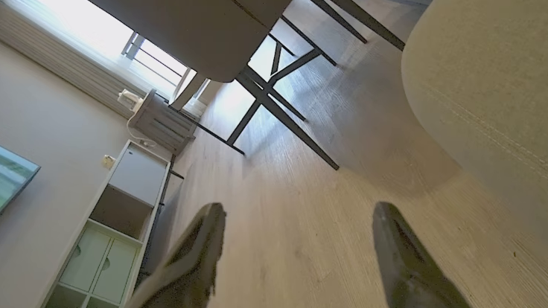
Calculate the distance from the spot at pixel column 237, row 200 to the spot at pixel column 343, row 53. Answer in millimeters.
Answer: approx 800 millimeters
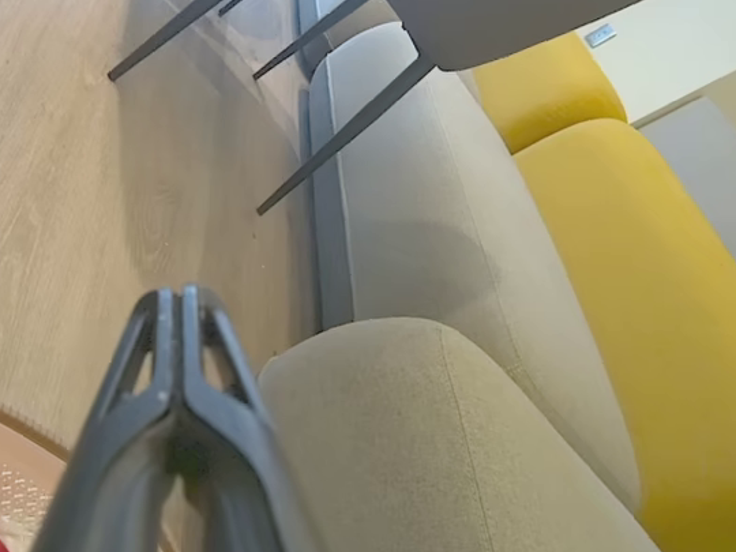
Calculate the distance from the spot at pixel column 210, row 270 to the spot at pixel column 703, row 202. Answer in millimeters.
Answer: approx 1685 millimeters
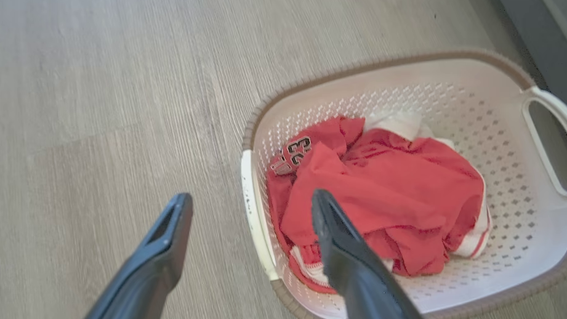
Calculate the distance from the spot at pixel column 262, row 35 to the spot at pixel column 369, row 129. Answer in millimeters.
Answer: approx 233 millimeters
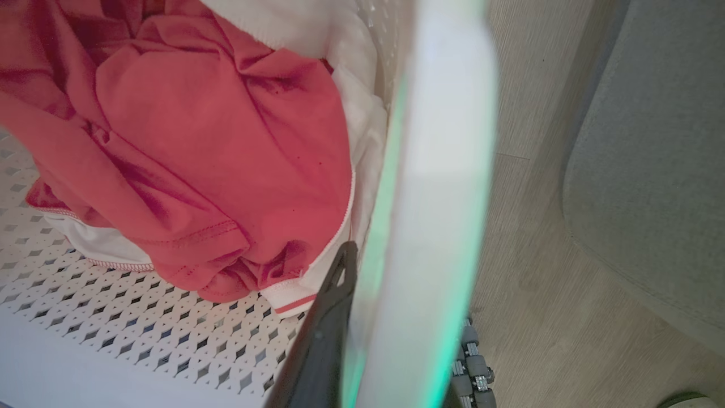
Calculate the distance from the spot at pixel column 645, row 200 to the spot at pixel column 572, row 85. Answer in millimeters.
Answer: approx 235 millimeters
